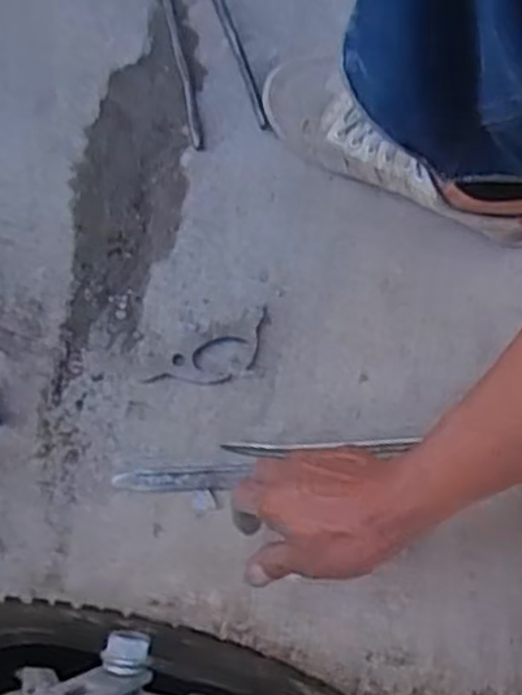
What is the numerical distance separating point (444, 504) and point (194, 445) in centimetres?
28.7

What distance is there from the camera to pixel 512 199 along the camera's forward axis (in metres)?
0.637

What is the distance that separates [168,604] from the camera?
27.92 inches

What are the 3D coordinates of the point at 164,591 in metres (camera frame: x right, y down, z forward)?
(-0.078, 0.200, 0.710)

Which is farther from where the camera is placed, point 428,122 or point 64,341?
point 64,341

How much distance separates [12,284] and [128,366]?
0.411ft

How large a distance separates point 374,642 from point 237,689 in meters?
0.182

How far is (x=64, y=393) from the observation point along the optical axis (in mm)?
733

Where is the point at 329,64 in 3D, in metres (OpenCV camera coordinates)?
(0.062, -0.255, 0.720)

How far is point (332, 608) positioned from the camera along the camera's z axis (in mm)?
703

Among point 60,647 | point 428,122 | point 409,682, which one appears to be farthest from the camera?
point 409,682

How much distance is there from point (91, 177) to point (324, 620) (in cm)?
43.4

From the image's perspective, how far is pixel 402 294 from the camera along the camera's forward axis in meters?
0.721

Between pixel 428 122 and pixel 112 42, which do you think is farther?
pixel 112 42

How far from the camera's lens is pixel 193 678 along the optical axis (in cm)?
56.4

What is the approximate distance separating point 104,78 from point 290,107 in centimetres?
17.8

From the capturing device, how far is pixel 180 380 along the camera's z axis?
2.362 ft

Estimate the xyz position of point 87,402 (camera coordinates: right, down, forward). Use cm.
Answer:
(-14.8, 4.6, 73.1)

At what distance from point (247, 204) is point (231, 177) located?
3.0 centimetres

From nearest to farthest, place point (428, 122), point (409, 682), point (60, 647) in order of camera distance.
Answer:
point (428, 122), point (60, 647), point (409, 682)

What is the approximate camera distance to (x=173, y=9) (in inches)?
29.96

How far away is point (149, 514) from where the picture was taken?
2.349 ft

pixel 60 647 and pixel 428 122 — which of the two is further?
pixel 60 647
